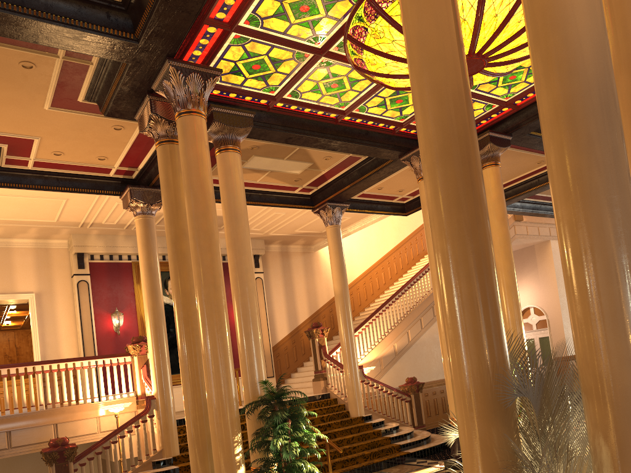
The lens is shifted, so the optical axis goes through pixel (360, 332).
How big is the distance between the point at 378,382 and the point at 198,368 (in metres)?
6.41

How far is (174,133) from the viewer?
7.06 meters

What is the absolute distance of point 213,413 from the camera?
6160 millimetres

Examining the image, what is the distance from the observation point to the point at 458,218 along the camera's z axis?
3.05 metres

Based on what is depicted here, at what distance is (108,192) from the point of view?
9.97m

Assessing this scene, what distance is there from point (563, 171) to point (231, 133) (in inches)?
241

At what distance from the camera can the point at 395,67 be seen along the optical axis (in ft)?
22.2

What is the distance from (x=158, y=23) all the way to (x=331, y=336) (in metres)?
13.2

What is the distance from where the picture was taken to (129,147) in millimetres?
8802

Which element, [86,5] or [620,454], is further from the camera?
[86,5]

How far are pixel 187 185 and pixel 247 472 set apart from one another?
5.29m

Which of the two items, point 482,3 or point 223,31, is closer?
point 482,3

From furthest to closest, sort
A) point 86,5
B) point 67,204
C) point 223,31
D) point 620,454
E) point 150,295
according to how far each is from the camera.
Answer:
point 67,204
point 150,295
point 223,31
point 86,5
point 620,454

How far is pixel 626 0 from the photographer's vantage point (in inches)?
118

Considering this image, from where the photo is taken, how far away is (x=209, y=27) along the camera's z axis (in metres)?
6.14

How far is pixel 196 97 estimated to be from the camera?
252 inches

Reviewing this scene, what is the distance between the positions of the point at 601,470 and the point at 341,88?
706cm

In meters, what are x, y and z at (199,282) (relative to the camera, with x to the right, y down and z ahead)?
(-1.85, -0.58, 6.25)

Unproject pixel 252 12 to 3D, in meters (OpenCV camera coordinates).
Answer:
(-1.23, -3.58, 5.99)

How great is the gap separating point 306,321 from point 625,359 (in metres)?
15.6

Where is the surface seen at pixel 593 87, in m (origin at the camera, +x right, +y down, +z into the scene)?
(1.04, -1.10, 2.40)

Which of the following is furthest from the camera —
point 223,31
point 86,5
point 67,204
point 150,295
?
point 67,204

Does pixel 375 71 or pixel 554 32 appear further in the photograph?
pixel 375 71
